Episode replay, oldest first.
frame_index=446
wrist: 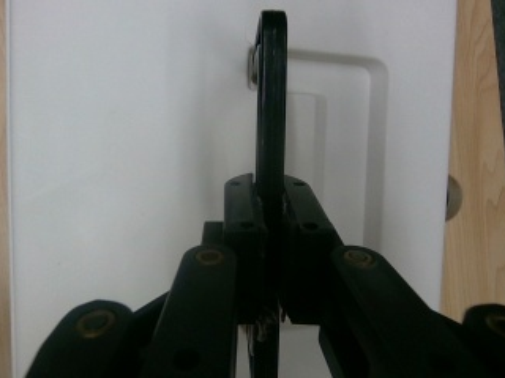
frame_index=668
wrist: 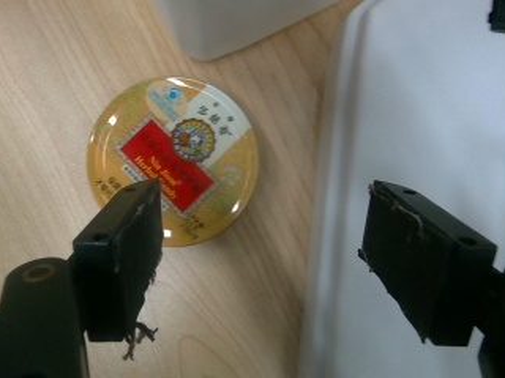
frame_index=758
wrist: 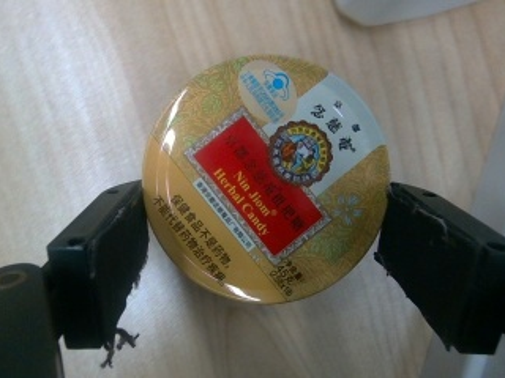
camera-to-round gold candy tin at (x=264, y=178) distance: 0.082 meters.
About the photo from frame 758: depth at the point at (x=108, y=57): 0.113 meters.
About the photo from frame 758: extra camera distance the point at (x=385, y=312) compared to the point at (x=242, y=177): 0.045 meters.
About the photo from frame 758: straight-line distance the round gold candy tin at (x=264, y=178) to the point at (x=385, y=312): 0.079 meters.
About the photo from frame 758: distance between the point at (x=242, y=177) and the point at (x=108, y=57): 0.070 meters.
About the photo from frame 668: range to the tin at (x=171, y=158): 0.137 meters.
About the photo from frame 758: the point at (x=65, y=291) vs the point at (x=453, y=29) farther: The point at (x=453, y=29).
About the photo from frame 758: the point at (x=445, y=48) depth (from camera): 0.126 meters.
